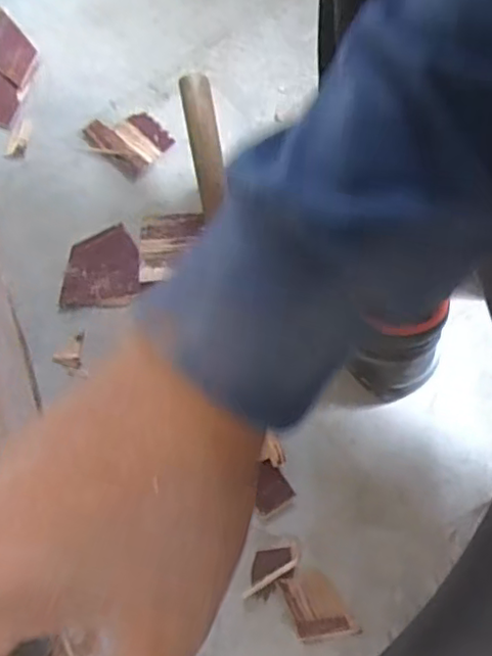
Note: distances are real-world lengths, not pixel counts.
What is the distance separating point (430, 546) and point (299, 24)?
0.618 meters

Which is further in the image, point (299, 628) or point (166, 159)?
point (166, 159)

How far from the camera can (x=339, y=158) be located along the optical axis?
171 millimetres

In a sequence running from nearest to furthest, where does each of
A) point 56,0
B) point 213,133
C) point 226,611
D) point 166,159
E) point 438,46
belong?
1. point 438,46
2. point 226,611
3. point 213,133
4. point 166,159
5. point 56,0

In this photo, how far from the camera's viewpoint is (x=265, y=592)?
22.83 inches

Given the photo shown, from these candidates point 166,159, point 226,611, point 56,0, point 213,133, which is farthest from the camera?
point 56,0

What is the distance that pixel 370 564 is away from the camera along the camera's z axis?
59.9cm

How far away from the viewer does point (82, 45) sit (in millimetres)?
794

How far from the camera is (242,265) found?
175mm

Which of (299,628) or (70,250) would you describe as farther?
(70,250)

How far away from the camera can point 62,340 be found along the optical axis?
0.662 metres

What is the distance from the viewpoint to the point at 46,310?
67.0 centimetres

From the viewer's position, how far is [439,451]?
627mm

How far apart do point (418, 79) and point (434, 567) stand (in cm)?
54.8

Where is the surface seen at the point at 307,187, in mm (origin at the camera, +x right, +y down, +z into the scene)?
(16, -37, 171)

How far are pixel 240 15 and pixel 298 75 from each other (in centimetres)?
12.0

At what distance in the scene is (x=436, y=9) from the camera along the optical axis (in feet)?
0.580

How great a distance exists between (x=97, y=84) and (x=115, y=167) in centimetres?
11.6

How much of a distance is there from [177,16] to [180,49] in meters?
0.049

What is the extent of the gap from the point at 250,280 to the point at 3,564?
9.9cm

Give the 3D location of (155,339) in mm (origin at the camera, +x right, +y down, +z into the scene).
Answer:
(-25, 3, 182)

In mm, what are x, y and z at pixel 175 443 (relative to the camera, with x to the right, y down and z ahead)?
(-19, 32, 175)
